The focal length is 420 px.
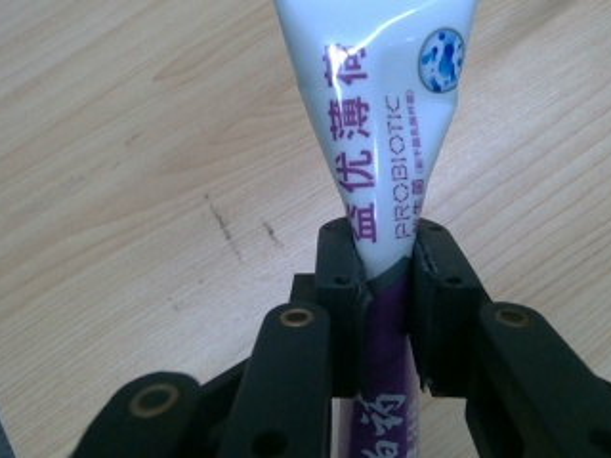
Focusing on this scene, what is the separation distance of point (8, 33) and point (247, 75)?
15.9 cm

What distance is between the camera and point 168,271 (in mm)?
228

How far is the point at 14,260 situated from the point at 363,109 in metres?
0.242

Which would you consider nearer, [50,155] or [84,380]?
[84,380]

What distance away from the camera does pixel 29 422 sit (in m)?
0.223

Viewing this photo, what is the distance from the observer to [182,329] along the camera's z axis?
0.220 metres

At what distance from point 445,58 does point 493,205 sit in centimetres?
15.1

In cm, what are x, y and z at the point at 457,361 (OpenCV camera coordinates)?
(3.0, 2.6, 7.9)

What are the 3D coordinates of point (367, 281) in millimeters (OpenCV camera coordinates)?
(14, 12, 90)

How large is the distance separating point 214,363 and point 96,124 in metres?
0.156

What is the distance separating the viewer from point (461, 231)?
0.685 ft

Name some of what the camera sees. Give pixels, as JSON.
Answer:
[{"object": "tube", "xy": [382, 144]}]

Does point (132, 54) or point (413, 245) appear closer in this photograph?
point (413, 245)

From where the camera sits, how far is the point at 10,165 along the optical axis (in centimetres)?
25.6

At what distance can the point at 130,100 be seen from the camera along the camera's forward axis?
253mm

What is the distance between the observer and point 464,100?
0.223 meters

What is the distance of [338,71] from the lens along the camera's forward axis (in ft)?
0.254

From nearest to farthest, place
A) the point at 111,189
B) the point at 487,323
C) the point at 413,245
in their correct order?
the point at 487,323 < the point at 413,245 < the point at 111,189
